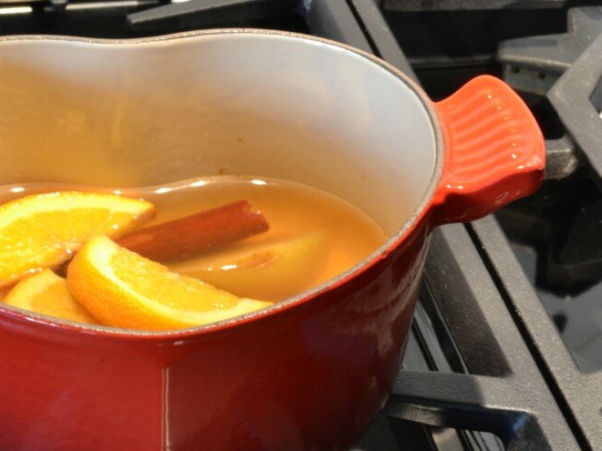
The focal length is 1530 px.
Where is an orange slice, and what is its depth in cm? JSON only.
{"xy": [145, 292], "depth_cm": 53.7}
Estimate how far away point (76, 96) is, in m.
0.614
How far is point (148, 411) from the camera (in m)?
0.468
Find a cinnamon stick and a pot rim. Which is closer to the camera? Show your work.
Cinnamon stick: pixel (196, 233), depth ≈ 61.4 cm
Pot rim: pixel (126, 332), depth ≈ 44.9 cm
Depths: 44.9 < 61.4
Closer: pot rim
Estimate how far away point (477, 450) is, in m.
0.593
